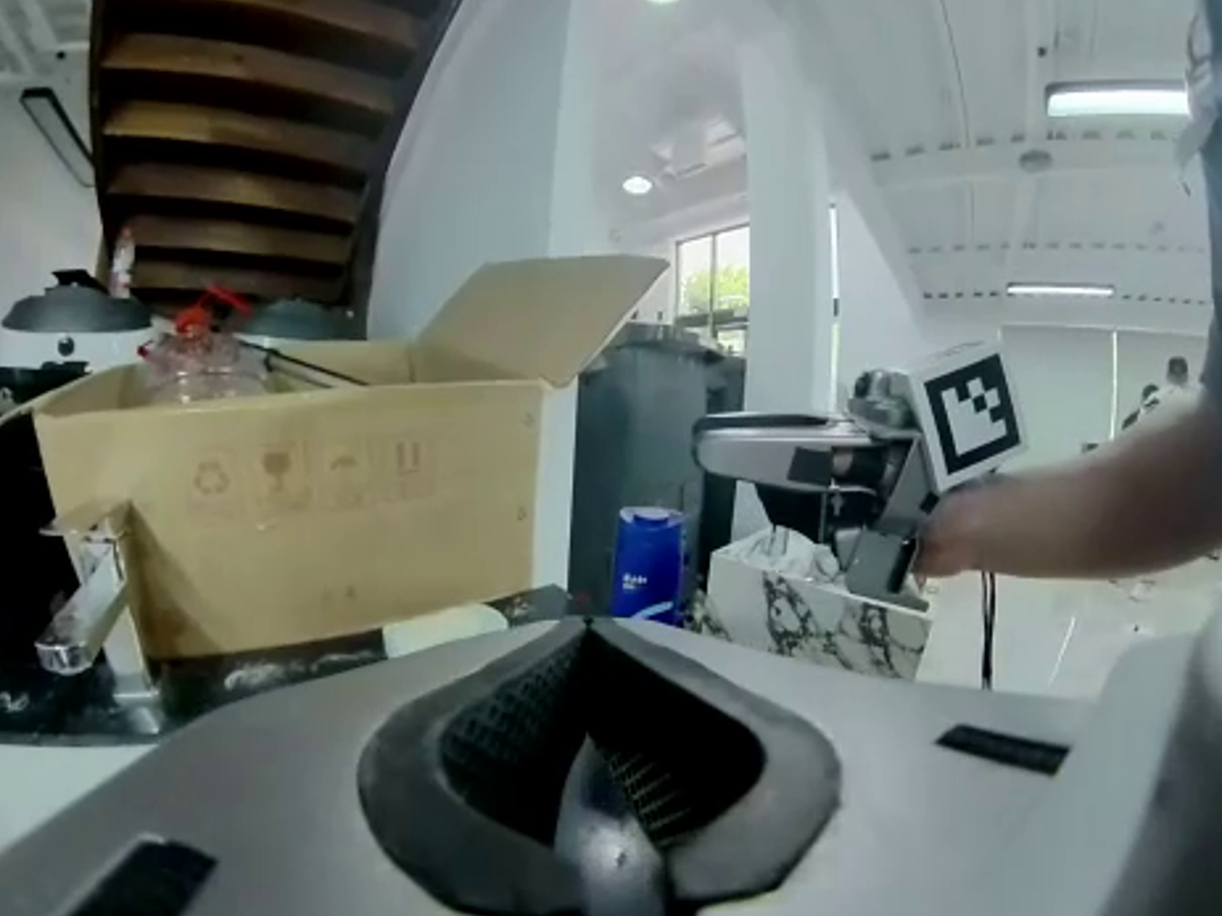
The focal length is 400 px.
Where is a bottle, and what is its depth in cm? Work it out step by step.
Position in the image: (650, 563)
Edge pixels: (613, 560), (681, 564)
Apparent size = sqrt((681 - 613)^2 + (564 - 560)^2) = 68 px
True size: about 5.5 cm
Depth = focal length * true size / apparent size = 400 * 5.5 / 68 = 32.4 cm
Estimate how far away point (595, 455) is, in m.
1.031
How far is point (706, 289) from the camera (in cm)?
661.1
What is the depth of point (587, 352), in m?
0.501
